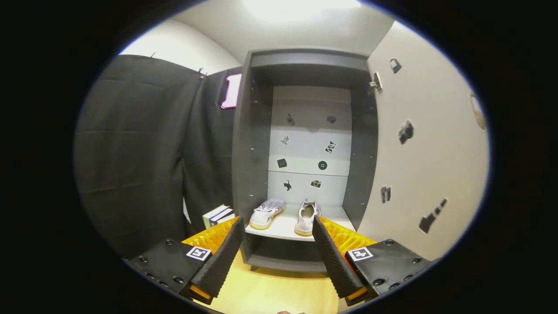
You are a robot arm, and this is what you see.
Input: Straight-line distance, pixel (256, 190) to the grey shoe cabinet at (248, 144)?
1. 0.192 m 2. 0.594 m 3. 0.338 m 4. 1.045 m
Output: 1.
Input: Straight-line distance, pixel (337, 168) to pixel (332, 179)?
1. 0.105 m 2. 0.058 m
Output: 2.
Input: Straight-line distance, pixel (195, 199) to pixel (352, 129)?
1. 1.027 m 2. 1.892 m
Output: 1.
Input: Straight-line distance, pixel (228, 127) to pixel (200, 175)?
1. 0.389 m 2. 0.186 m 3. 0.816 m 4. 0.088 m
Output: 1.
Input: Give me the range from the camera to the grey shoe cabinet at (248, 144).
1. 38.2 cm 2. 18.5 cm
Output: 1.
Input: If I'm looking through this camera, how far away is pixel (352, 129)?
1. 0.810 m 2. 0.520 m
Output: 2.
